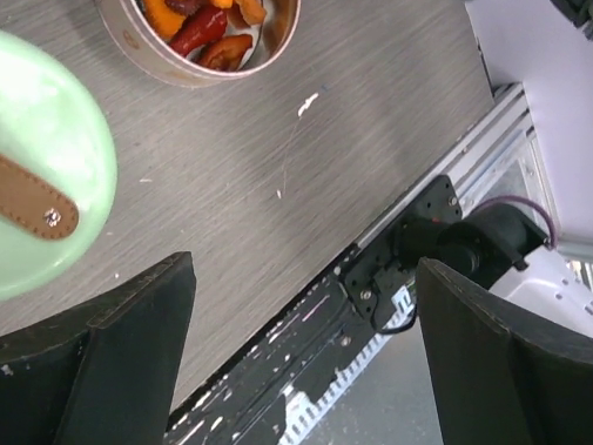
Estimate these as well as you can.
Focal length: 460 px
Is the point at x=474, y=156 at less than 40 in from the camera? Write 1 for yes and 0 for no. 1
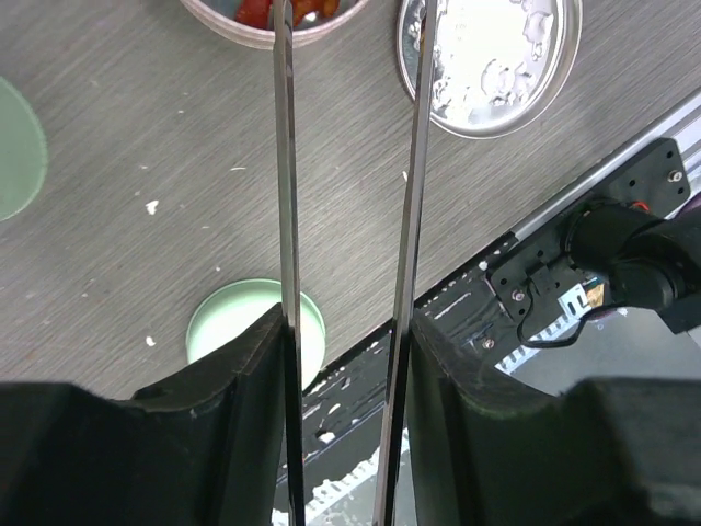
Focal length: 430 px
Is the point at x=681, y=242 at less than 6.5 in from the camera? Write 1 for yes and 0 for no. 0
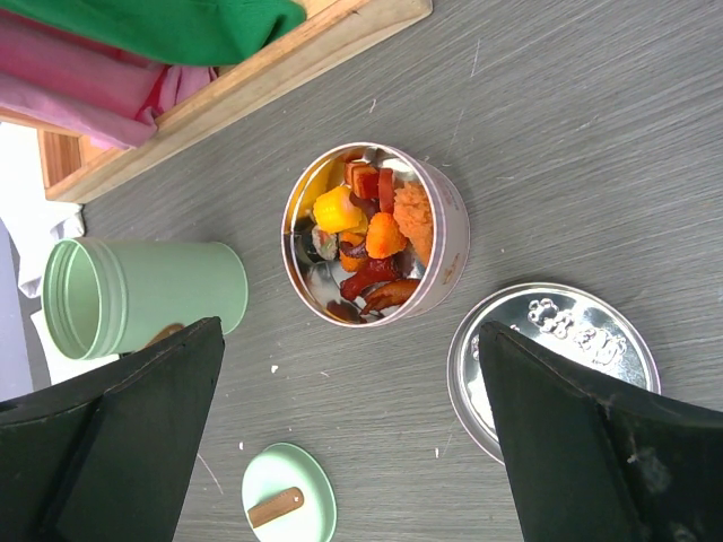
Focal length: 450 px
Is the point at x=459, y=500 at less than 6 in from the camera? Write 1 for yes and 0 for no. 0
